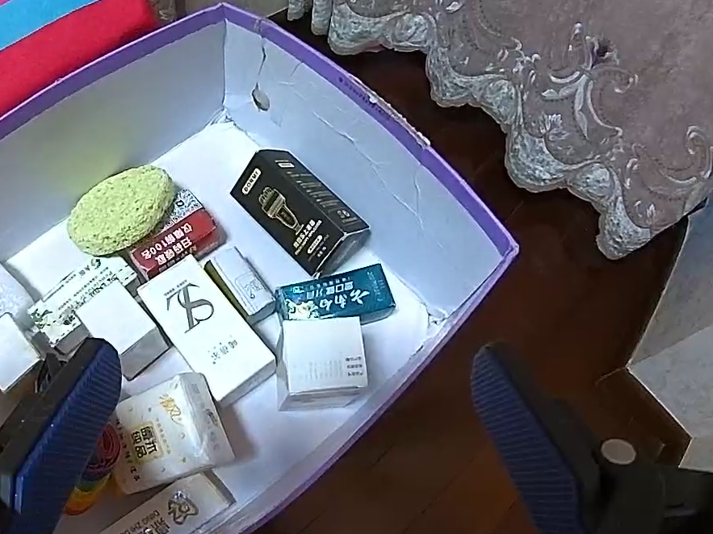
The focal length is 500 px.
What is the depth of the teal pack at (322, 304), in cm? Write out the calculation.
Physical size ≈ 7.5 cm
Edges: (277, 315), (390, 288)
Size in pixels = √((390 − 277)² + (315 − 288)²) = 116 px
Depth = focal length × physical size ÷ size in pixels = 500 × 7.5 ÷ 116 = 32.3 cm
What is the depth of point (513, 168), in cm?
91.8
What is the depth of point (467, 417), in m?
0.755
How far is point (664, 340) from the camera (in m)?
0.659
